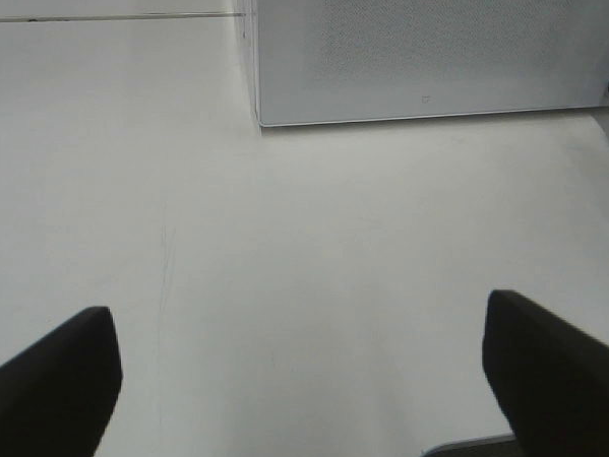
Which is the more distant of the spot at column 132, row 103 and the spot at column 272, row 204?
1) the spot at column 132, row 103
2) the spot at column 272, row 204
1
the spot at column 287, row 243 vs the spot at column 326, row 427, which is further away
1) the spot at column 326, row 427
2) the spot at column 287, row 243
2
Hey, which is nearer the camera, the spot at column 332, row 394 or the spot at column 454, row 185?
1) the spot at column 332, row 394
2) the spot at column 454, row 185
1
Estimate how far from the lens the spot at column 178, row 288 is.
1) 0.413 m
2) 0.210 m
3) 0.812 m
1
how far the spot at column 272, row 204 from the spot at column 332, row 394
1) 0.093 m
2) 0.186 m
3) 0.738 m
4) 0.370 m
2
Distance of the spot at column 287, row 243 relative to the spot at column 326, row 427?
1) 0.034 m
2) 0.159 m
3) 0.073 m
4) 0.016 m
2
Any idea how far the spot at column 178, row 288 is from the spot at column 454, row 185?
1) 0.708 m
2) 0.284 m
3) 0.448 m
2
